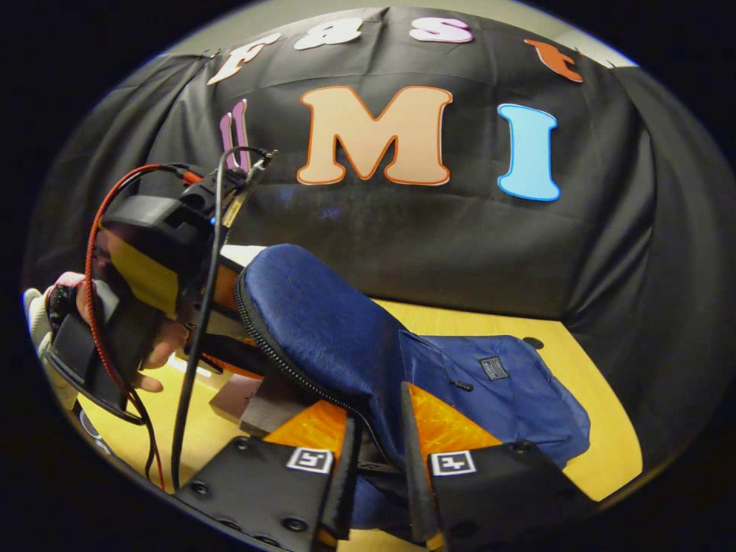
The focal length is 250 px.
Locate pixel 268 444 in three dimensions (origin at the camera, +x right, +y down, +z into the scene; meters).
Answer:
(-0.039, 0.069, 0.064)

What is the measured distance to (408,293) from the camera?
0.646m

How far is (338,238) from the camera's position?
641 mm

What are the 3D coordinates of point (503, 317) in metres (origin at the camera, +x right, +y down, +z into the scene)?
(0.363, 0.127, 0.579)

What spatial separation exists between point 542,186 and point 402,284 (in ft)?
1.531

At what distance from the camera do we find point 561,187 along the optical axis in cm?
42.3

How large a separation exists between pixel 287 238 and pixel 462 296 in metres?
0.529

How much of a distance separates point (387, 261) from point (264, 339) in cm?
53.6

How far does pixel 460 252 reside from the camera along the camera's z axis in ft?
1.859

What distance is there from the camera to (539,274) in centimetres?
52.4

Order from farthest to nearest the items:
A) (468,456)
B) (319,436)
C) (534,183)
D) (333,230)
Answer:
1. (333,230)
2. (534,183)
3. (319,436)
4. (468,456)

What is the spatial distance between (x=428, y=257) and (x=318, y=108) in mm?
533

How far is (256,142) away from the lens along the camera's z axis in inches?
22.08

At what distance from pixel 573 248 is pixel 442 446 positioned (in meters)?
0.662

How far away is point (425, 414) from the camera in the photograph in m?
0.096

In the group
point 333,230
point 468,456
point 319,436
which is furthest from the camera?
point 333,230

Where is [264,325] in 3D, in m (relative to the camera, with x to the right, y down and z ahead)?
(-0.053, 0.028, 0.114)

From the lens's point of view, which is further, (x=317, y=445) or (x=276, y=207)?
(x=276, y=207)

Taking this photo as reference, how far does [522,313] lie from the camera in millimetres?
575

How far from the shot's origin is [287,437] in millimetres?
76

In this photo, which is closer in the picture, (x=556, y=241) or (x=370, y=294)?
(x=556, y=241)

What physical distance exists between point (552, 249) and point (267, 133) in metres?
0.848

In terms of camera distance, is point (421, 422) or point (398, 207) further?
point (398, 207)
